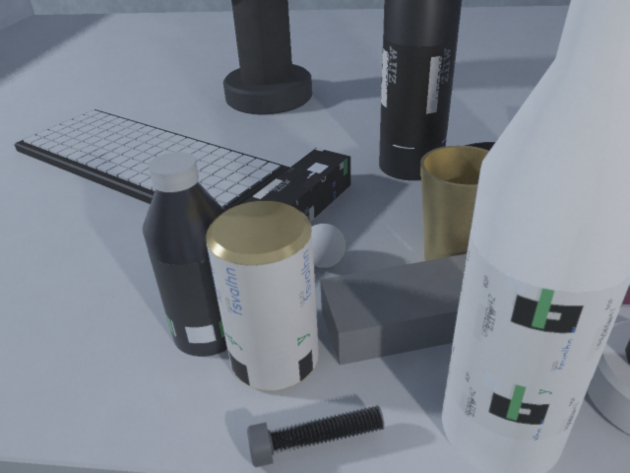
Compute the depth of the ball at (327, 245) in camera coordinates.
46.3 centimetres.
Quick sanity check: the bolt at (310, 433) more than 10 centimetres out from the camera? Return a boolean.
True
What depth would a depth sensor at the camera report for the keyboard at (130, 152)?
65.9 centimetres.
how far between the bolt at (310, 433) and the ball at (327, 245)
17.4 centimetres.
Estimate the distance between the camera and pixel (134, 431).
35.8 centimetres.
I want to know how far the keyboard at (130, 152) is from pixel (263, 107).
20.5 centimetres.
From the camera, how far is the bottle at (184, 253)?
35.0 centimetres.
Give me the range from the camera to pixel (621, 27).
18.9 centimetres.
